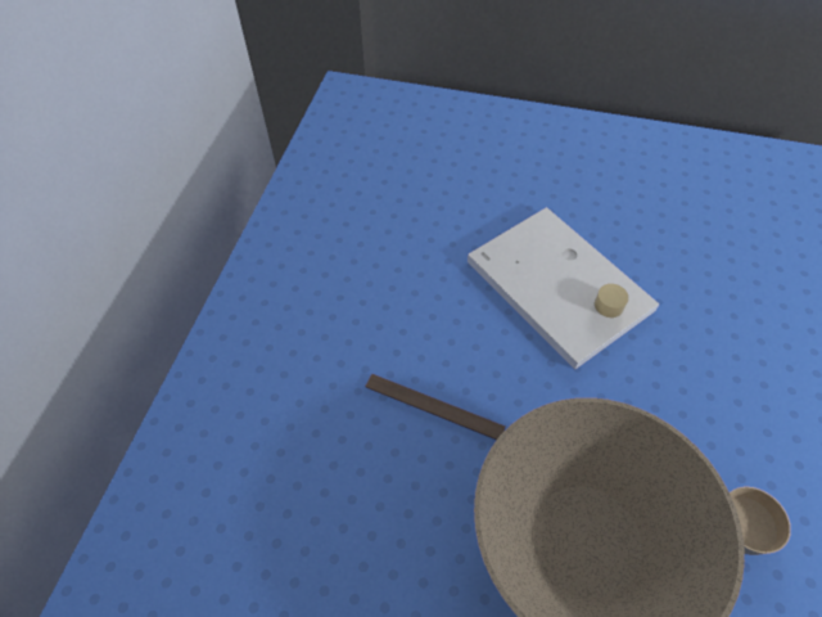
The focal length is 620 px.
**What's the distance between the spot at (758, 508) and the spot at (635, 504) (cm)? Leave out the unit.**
11.2

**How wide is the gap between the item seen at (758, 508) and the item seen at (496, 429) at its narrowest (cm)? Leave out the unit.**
19.8

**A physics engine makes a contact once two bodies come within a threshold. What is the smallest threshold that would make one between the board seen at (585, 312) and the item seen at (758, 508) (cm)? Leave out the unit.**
17.5

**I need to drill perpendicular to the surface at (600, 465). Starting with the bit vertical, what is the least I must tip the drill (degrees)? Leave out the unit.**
49

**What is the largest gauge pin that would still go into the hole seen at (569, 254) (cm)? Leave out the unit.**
1.8

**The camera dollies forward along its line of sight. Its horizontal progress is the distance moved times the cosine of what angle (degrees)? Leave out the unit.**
56

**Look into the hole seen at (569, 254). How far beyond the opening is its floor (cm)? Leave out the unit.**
0.4

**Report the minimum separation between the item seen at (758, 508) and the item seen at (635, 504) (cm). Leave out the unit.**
3.8

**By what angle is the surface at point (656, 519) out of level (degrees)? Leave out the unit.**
49

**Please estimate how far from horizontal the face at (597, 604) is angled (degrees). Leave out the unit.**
48

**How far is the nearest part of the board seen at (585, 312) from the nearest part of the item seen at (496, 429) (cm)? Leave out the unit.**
10.0

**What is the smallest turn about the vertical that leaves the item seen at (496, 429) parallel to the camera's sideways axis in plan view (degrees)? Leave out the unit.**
24

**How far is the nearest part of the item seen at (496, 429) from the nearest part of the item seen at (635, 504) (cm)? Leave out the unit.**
4.7

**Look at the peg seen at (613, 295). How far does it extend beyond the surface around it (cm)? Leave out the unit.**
1.9

